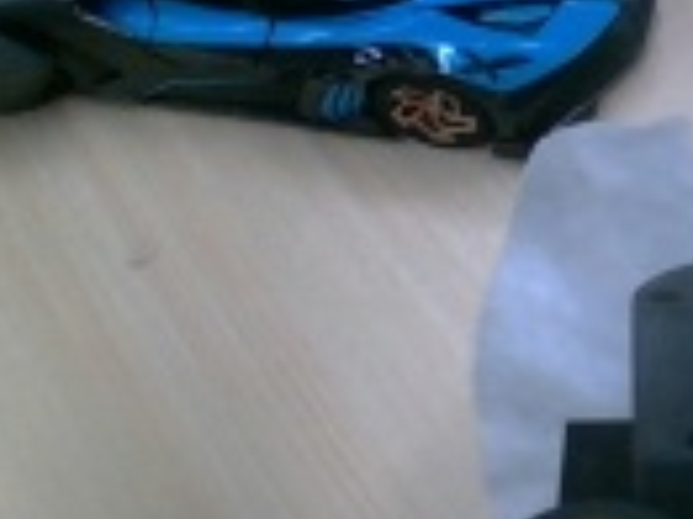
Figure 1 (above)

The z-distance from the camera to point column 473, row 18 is 0.21 m.
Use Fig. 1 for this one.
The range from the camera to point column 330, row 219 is 0.22 m.
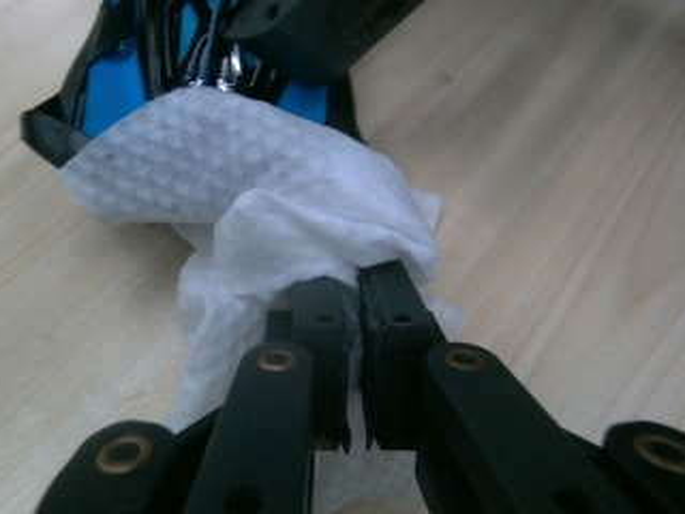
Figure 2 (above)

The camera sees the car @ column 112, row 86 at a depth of 0.10 m.
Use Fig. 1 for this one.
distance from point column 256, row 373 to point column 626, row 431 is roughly 0.13 m
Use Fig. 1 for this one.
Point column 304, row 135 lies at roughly 0.24 m from the camera.
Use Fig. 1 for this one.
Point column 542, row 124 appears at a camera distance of 0.21 m.
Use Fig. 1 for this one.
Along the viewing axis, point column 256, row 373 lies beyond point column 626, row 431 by 0.13 m.
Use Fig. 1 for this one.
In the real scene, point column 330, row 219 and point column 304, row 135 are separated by 0.02 m, point to point.
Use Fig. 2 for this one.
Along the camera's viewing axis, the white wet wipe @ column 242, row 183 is 0.08 m out.
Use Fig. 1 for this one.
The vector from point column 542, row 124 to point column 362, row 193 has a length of 0.04 m.
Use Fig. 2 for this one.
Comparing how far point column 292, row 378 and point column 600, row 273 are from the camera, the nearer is point column 292, row 378.
